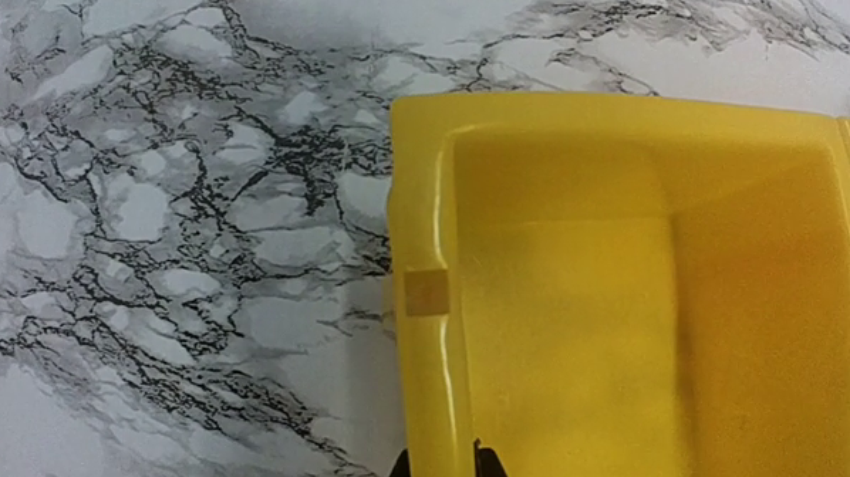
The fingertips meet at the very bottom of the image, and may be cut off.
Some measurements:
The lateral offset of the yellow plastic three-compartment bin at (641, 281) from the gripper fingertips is 69 mm to the right.
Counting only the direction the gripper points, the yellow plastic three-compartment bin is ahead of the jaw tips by 74 mm.
